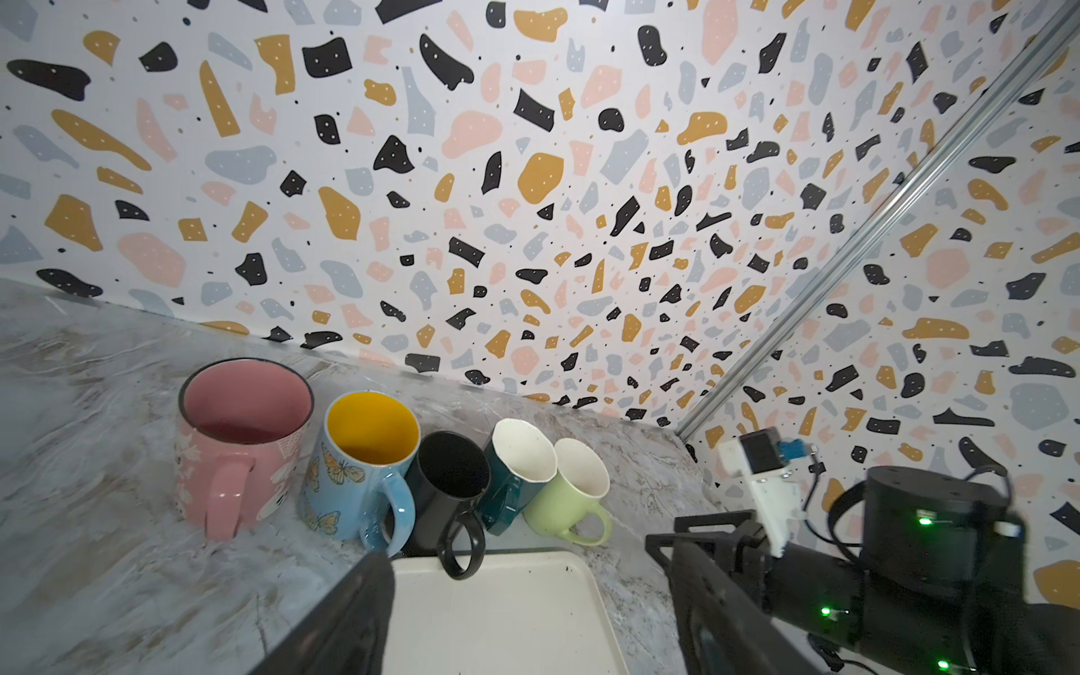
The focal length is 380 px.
To push the green mug @ 575,490 toward the blue mug @ 369,432, should I put my hand on the right or left side of the green mug @ 575,490, as seen from the camera?
A) left B) right

B)

Were the wrist camera rolled upside down about its lens axis, would the black mug @ 448,476 show up to the left or right of the pink mug @ 245,399?
A) right B) left

B)

From the camera's view, to catch the green mug @ 575,490 before it topples sideways into the blue mug @ 369,432, put the support on its left or right side?
A) left B) right

A)

Seen through the back of a slide of this image, which side holds the pink mug @ 245,399, left or right?
A) right B) left

A)

